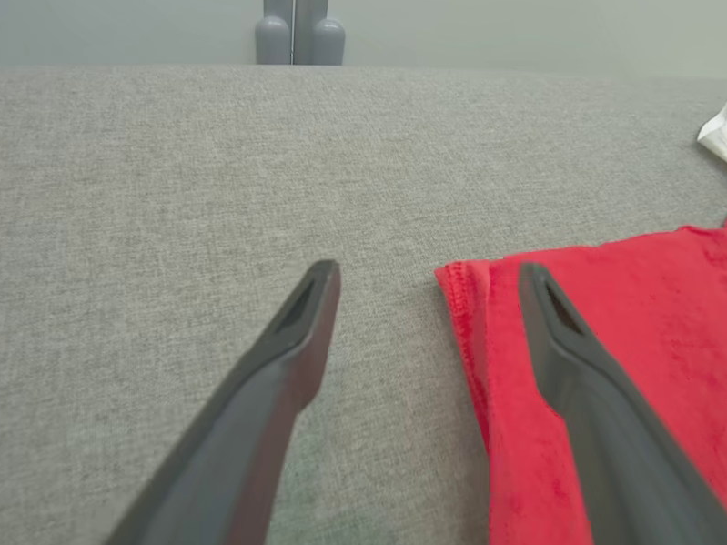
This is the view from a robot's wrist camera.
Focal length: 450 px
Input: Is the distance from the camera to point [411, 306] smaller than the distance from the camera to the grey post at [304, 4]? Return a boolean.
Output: True
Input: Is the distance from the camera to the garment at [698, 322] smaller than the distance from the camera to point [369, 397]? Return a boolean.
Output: False
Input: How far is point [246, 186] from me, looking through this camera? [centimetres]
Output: Point [246, 186] sits about 20.1 cm away.
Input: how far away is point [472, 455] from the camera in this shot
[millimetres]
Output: Point [472, 455] sits about 150 mm away.
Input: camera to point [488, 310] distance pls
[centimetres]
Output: 16.4 cm.
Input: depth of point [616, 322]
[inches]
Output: Point [616, 322] sits about 7.1 in away.
